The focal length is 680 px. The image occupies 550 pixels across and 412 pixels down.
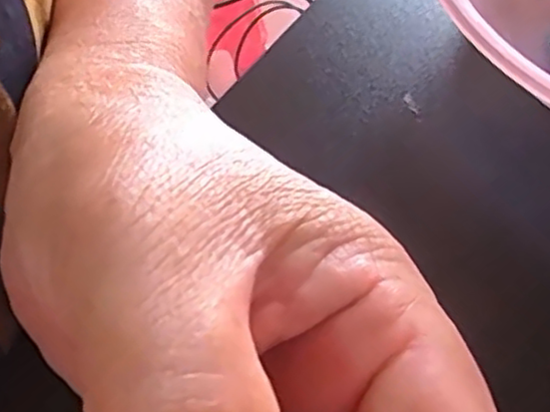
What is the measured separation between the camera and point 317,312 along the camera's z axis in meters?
0.11

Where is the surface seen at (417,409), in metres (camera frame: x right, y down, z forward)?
(0.022, 0.031, 0.103)

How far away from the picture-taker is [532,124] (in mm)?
237

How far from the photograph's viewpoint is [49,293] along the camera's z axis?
0.331 feet

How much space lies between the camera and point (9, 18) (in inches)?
6.37

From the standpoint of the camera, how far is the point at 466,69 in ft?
0.84

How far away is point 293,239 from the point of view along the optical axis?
0.377 ft

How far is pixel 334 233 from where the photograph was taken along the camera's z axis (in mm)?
116

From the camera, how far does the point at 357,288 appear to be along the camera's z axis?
0.364ft

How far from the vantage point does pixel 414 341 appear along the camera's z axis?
0.349ft

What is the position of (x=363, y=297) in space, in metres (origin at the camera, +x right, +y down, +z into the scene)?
(0.015, 0.015, 0.110)

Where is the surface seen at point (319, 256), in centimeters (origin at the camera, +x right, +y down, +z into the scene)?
(0.8, 0.8, 11.3)
